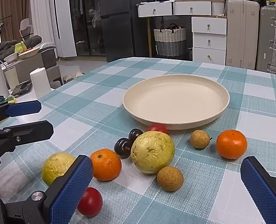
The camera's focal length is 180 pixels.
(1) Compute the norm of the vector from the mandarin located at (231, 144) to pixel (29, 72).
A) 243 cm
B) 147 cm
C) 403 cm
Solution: B) 147 cm
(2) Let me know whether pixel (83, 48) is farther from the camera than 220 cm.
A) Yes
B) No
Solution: A) Yes
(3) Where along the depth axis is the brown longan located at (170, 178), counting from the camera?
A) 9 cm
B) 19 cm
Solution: B) 19 cm
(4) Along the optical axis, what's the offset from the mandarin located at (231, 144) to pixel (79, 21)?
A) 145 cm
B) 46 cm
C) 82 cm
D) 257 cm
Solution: D) 257 cm
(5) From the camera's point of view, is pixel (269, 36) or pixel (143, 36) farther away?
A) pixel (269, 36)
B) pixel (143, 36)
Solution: B) pixel (143, 36)
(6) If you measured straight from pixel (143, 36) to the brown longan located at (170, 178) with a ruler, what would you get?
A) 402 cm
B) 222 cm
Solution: B) 222 cm
